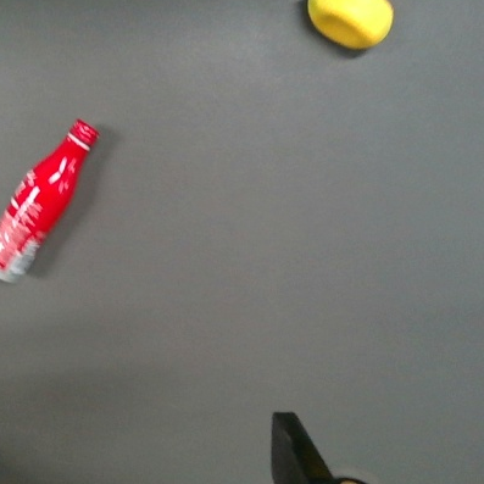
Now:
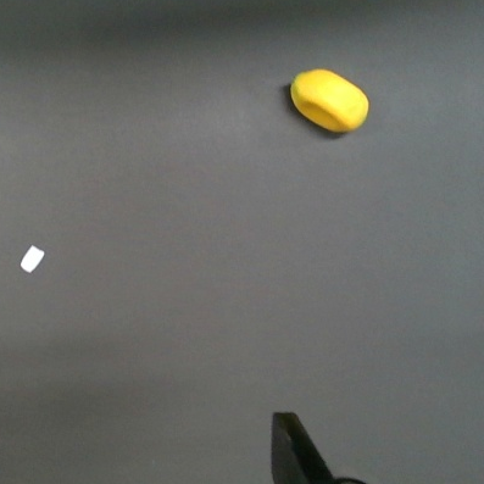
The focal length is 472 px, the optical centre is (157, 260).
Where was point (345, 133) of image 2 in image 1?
[367, 50]
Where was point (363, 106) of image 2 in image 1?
[388, 17]
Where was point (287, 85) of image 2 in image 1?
out of view
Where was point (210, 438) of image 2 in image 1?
[229, 378]
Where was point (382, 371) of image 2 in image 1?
[405, 303]
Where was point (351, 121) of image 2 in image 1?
[374, 34]
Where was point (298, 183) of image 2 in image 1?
[316, 107]
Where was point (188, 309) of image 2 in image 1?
[203, 246]
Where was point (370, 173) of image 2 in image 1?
[392, 94]
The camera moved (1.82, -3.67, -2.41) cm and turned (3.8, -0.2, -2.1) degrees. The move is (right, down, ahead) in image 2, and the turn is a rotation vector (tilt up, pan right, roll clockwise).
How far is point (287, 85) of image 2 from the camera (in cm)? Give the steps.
Same point in image 1: out of view, so can't triangulate
Depth ≈ 52.8 cm
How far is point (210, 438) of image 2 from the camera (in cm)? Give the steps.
Same point in image 1: (229, 378)
Lens distortion: small
Without the rotation = (229, 378) rotated by (-3.8, 0.2, 2.1) degrees = (227, 415)
Shift in y = 415 - 438 = -23 px
Pixels from centre = 415 - 260 = 155 px
Depth = (focal length · move down - pixels from centre · move ahead) / shift = (472 · (-3.67) - 155 · (-2.41)) / (-23) = (-1732.24 - (-373.55)) / (-23) = -1358.69 / (-23) = 59.1 cm
